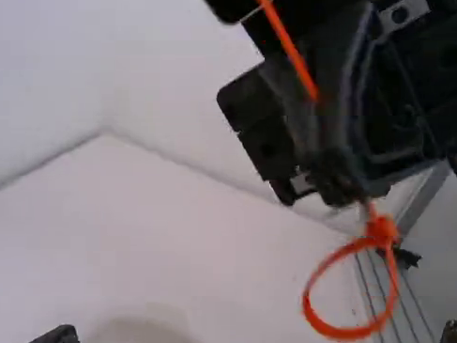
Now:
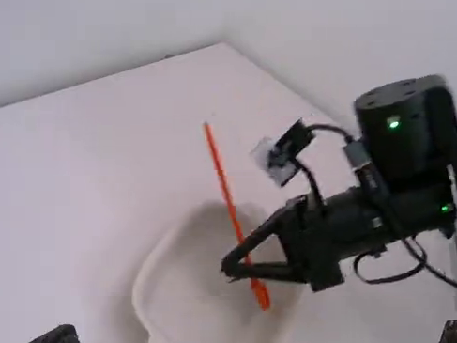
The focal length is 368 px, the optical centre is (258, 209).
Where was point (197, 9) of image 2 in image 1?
[68, 112]
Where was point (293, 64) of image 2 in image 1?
[178, 140]
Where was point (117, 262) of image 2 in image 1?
out of view
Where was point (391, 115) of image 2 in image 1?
moved
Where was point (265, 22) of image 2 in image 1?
[142, 108]
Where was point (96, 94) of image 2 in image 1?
out of view
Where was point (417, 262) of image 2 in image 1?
hidden
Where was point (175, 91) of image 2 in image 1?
[58, 197]
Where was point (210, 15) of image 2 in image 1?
[85, 113]
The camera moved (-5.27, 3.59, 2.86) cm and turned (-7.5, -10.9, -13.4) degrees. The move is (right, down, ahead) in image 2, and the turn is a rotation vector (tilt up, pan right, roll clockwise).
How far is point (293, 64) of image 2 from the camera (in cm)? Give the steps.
Same point in image 1: (178, 140)
Lens distortion: small
Corrected for the turn = (178, 140) rotated by (7.5, 10.9, 13.4) degrees = (271, 82)
Parallax in x = 271 - 293 = -22 px
Pixels from centre = 271 - 258 = 13 px
Depth = (focal length × move right - pixels from centre × move ahead) / parallax = (368 × (-5.27) - 13 × 2.86) / (-22) = (-1939.36 - 37.18) / (-22) = -1976.54 / (-22) = 89.8 cm
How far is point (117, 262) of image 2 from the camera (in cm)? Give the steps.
Same point in image 1: out of view, so can't triangulate
Estimated depth ≈ 35.5 cm
